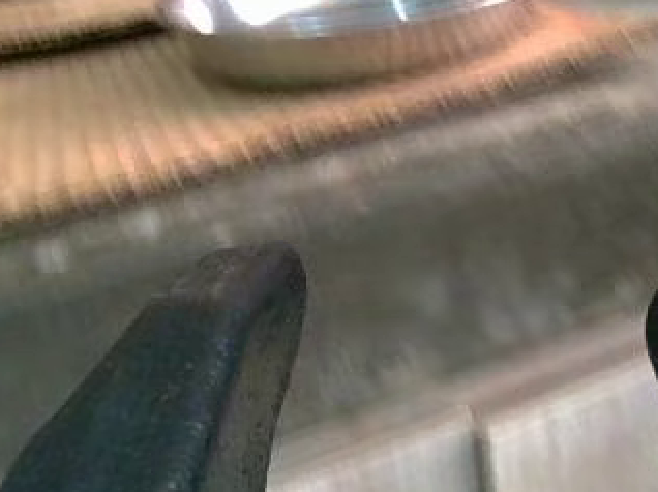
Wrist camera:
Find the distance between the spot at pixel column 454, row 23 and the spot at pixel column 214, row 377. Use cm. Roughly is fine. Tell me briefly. Roughly 24 cm in a straight line.
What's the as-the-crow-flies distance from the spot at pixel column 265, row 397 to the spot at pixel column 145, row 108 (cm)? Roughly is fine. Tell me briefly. It comes to 25 cm.
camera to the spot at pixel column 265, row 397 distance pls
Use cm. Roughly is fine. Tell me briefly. 8 cm.
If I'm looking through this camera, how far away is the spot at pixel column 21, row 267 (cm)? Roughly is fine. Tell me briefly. Close to 23 cm.
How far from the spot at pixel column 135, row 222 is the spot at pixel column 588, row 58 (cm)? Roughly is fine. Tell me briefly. My estimate is 16 cm.
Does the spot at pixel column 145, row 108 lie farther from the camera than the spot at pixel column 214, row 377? yes
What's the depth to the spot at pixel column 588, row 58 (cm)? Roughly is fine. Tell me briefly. The depth is 28 cm.
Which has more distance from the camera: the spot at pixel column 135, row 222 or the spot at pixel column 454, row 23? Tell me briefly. I'd go with the spot at pixel column 454, row 23.
